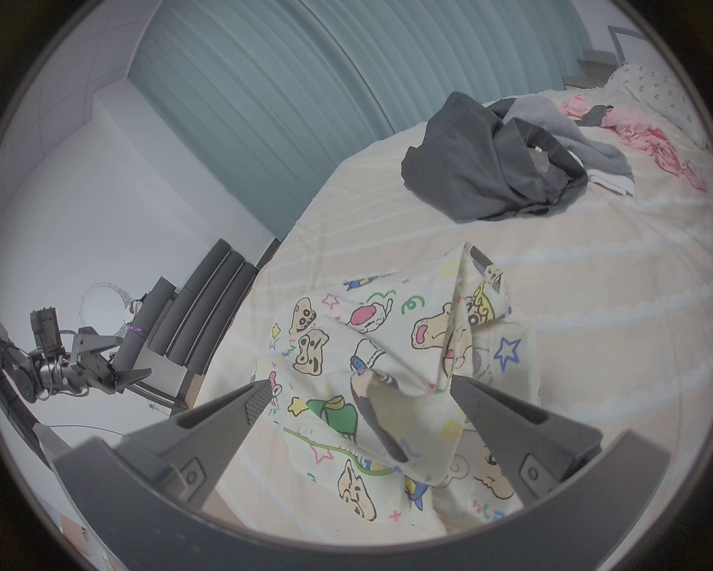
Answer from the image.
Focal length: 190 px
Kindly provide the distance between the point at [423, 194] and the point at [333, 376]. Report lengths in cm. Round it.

~31 cm

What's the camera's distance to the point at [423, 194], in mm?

~305 mm

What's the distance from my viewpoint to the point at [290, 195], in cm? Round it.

~169 cm

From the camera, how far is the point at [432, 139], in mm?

~255 mm

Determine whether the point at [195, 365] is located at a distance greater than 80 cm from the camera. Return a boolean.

true

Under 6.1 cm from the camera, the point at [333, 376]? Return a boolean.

false

